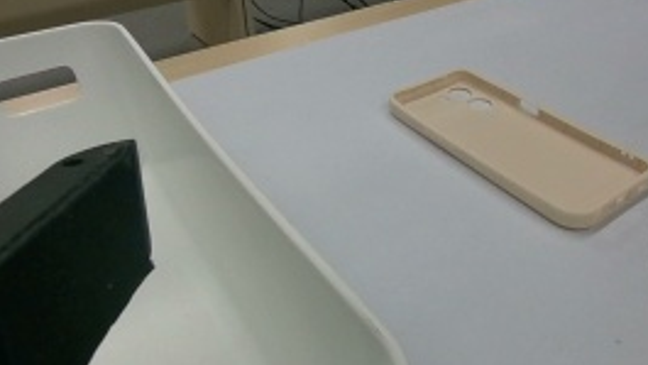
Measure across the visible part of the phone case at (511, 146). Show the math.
Real size ≈ 17.2 cm
Opposite edges: (400, 91), (628, 205)
Size in the image = √((628 − 400)² + (205 − 91)²) = 255 px
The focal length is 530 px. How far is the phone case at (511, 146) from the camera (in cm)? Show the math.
Distance from the camera = focal length × real size / size in the image = 530 × 17.2 / 255 = 35.7 cm
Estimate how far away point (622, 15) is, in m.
0.550
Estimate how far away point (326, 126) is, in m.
0.372
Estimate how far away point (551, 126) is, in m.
0.367
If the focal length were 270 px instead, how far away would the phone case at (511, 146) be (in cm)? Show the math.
Distance from the camera = focal length × real size / size in the image = 270 × 17.2 / 255 = 18.2 cm
